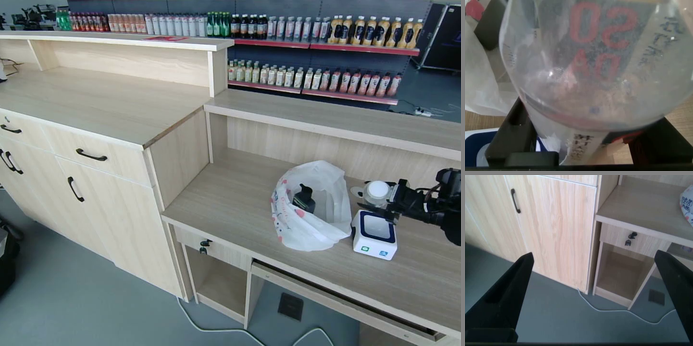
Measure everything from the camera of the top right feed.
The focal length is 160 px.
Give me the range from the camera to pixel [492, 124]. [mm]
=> Estimated at 212 millimetres.
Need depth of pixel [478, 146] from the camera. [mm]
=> The camera is 145 millimetres from pixel [478, 146].
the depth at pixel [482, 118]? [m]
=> 0.207 metres from the camera.
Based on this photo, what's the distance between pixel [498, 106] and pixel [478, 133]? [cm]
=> Looks like 4.2 centimetres.
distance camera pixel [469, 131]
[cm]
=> The camera is 14.4 centimetres from pixel [469, 131].
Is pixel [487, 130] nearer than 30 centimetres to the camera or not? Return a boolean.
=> True
